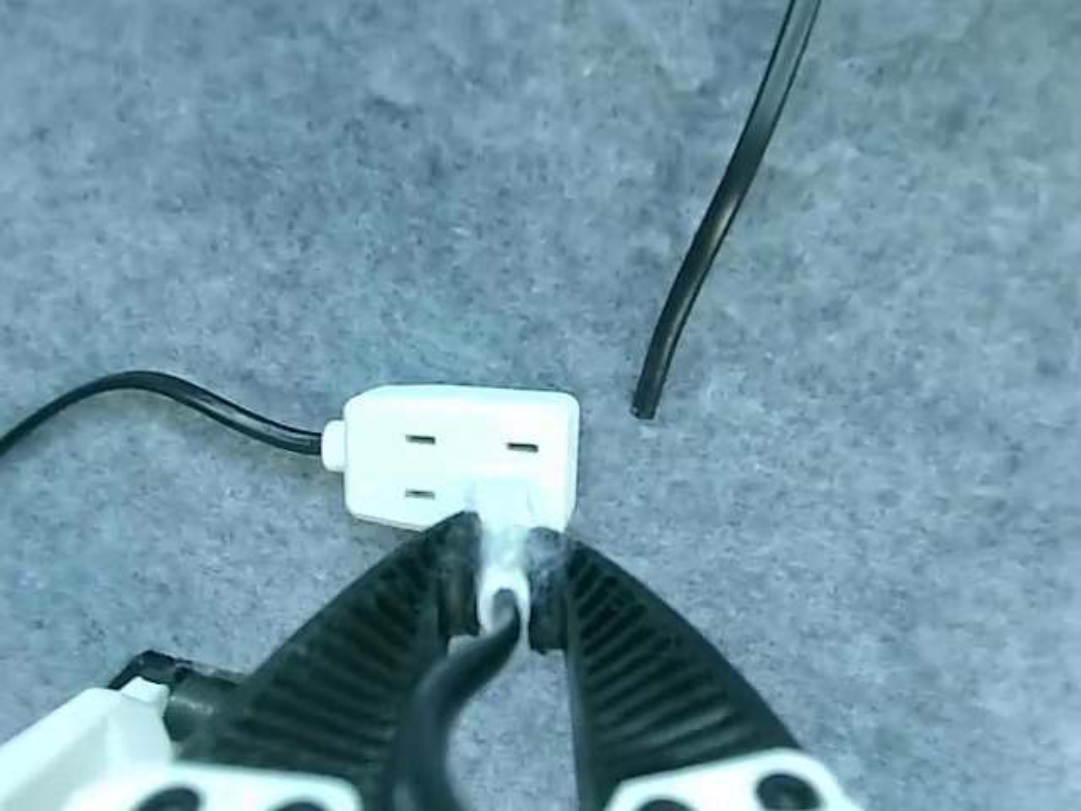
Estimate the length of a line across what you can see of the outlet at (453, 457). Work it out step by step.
Real size ≈ 5.8 cm
Edge pixels: (321, 456), (578, 459)
Size in the image = sqrt((578 - 321)^2 + (459 - 456)^2) = 257 px
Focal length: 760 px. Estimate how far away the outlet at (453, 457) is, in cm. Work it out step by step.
Distance from the camera = focal length * real size / size in the image = 760 * 5.8 / 257 = 17.2 cm
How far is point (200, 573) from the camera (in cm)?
19.3
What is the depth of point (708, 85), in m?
0.152
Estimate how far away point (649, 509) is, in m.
0.172
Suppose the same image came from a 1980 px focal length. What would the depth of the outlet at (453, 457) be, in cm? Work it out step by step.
Distance from the camera = focal length * real size / size in the image = 1980 * 5.8 / 257 = 44.7 cm
